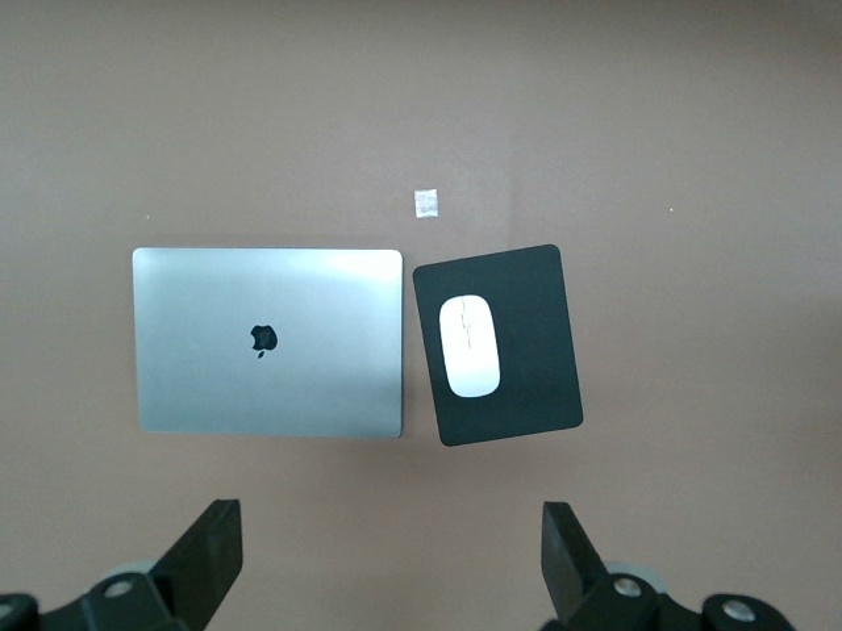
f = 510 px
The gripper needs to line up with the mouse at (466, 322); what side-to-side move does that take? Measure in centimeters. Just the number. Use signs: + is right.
5.5
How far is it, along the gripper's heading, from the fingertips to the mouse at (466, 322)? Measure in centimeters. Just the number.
40.1
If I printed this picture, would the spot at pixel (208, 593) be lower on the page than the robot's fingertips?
yes
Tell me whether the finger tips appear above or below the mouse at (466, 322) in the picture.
below
